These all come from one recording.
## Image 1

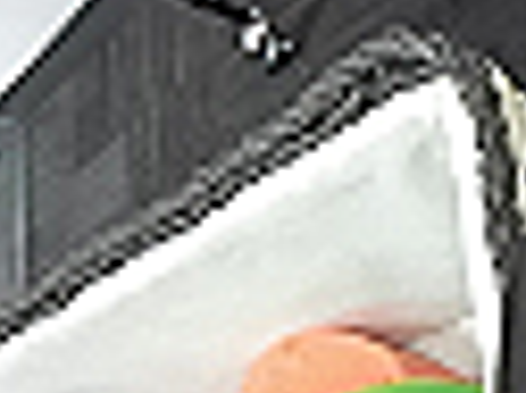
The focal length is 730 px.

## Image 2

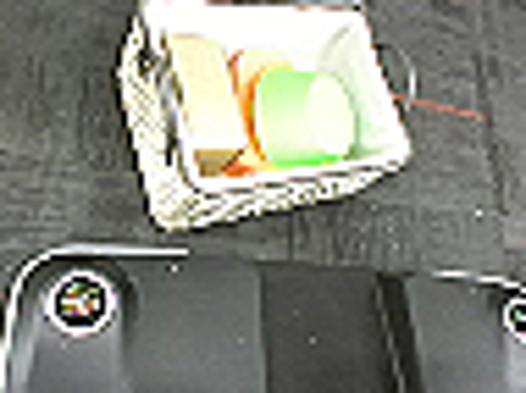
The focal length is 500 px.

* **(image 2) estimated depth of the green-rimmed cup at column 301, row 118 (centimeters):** 76.8
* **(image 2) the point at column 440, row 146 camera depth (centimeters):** 108.9
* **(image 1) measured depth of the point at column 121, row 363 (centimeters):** 35.7
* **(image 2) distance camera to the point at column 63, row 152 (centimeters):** 75.7
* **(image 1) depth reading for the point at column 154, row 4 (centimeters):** 175.6
